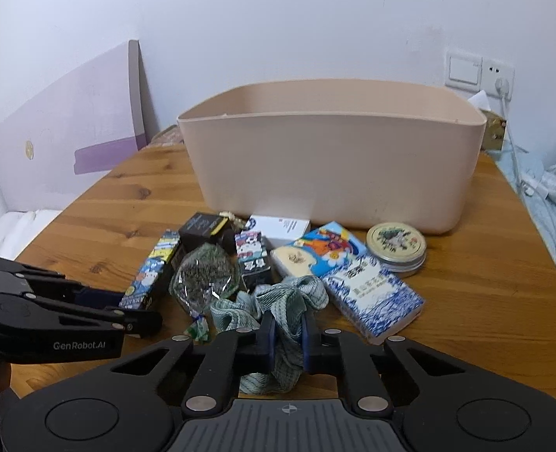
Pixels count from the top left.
The z-distance from the camera to the surface at [306, 147] is 227 millimeters.
The distance between the lens and the round tin seen at [396, 246] is 224 millimeters.
The distance from the camera to the green checked cloth seen at [288, 301] exceeds that to the surface at [109, 371] by 72 millimeters.
The camera sees the colourful card pack seen at [323, 250] at a depth of 228 millimeters.
Straight-line distance, the colourful card pack seen at [323, 250] to the blue-white tissue pack seen at [373, 293]: 57 millimeters.
The blue-white tissue pack seen at [373, 293] appears at a camera distance of 186 millimeters.
From where the picture was taken, the surface at [437, 76] is about 519 millimeters away.
